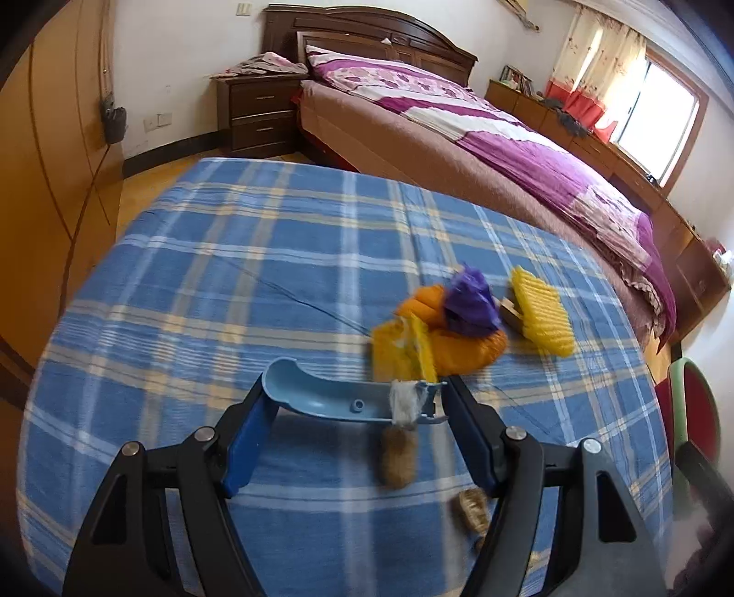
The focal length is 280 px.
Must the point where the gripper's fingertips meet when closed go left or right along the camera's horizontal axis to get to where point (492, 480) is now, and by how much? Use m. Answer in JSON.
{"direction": "right", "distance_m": 0.035}

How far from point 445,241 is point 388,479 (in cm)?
19.7

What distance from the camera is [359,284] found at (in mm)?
186

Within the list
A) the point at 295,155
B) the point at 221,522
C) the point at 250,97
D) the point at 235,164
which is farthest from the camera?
the point at 295,155

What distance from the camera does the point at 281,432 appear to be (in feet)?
0.39

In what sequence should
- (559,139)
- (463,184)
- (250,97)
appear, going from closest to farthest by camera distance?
(463,184) → (250,97) → (559,139)

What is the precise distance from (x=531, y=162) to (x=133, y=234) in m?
0.97

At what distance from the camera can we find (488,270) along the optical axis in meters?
0.23

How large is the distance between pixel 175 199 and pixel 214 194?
38mm

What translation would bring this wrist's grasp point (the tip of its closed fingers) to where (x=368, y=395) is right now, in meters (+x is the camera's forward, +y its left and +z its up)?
(-0.023, -0.002, -0.001)

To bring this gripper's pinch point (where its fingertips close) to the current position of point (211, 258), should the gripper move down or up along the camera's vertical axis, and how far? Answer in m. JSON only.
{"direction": "up", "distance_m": 0.066}

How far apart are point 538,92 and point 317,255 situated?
370.4 centimetres

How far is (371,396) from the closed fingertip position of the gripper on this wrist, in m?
0.02

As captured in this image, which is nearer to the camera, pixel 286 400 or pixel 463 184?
pixel 286 400

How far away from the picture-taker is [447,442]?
0.13 metres

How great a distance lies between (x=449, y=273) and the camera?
0.701 feet

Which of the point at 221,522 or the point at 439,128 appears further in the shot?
the point at 439,128

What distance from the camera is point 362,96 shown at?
103.9 cm

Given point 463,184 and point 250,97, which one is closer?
point 463,184

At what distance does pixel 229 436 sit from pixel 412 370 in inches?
3.48

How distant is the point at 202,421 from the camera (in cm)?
11.2

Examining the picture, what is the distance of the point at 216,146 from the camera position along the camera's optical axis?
1.41m

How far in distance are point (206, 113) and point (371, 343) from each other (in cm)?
182.9

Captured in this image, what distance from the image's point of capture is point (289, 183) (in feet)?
0.81

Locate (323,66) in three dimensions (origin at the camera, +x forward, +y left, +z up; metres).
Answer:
(1.161, 0.227, 1.338)

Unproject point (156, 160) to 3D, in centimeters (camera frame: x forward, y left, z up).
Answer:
(120.3, 126.5, 87.1)

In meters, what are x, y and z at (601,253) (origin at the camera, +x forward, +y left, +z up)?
(0.551, -0.640, 0.134)
